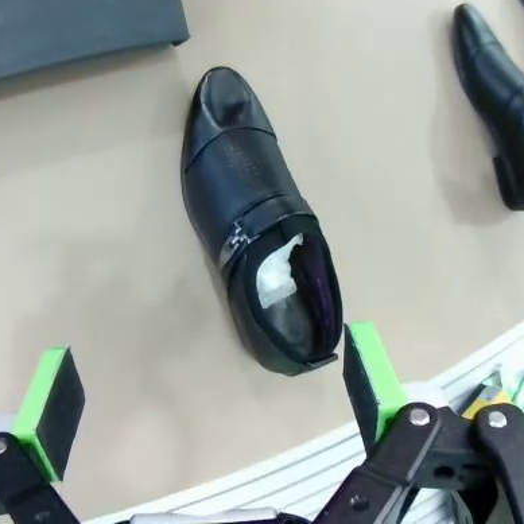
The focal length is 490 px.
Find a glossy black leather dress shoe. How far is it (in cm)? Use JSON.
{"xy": [256, 226], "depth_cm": 36.9}
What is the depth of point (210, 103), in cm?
42.3
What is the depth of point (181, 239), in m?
0.44
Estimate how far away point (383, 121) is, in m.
0.51
